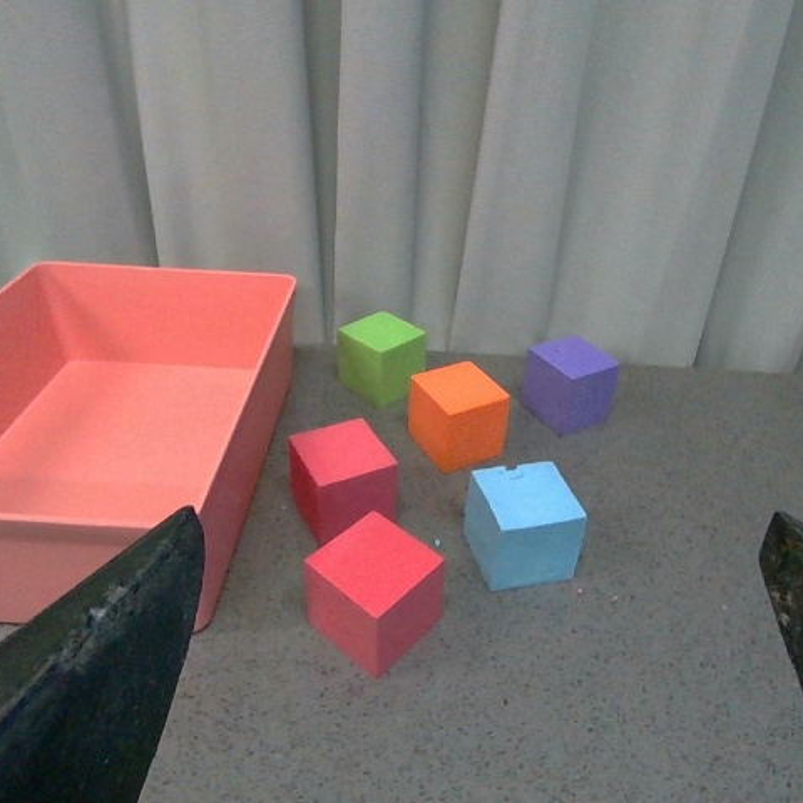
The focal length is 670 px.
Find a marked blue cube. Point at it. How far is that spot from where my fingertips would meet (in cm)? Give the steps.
Where the fingertips would meet: at (483, 532), depth ≈ 10.2 cm
Marked blue cube: at (526, 522), depth ≈ 41.9 cm
Forward = object depth - fingertip depth = 41.9 - 10.2 = 31.7 cm
Right of the fingertips ≈ 5.9 cm
Down from the fingertips ≈ 5.1 cm
Straight-line distance = √(forward² + right² + down²) = √(31.7² + 5.9² + 5.1²) = 32.6 cm
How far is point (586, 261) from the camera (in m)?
0.67
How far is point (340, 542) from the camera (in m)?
0.40
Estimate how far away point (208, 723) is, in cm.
35.8
